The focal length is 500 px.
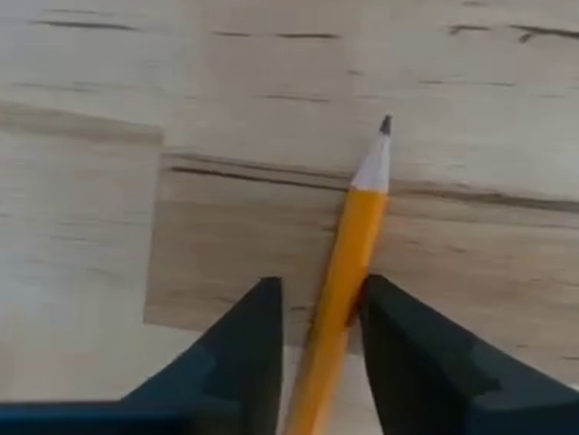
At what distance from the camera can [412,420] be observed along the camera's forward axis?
76mm

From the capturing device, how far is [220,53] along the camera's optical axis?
95 millimetres

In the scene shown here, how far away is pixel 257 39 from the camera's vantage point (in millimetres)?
94

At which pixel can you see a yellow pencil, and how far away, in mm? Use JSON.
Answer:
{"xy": [340, 272], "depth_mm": 106}

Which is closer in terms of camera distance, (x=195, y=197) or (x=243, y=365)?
(x=243, y=365)

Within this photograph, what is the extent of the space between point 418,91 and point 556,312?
0.199ft

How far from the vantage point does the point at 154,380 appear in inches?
2.48

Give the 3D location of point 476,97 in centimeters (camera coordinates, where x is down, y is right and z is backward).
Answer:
(-2.4, 3.7, -9.9)

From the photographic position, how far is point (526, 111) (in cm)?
10.0

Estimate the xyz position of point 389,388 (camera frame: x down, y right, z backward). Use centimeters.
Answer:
(2.9, 1.7, -8.6)

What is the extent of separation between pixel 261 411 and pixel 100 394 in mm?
62

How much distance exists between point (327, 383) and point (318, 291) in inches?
0.82

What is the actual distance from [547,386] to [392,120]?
56mm

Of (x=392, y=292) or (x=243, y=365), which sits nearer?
(x=243, y=365)

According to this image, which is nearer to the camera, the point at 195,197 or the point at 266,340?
the point at 266,340

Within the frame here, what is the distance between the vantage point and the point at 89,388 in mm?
116

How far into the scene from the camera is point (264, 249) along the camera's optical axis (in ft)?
0.351

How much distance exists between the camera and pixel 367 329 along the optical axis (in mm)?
98
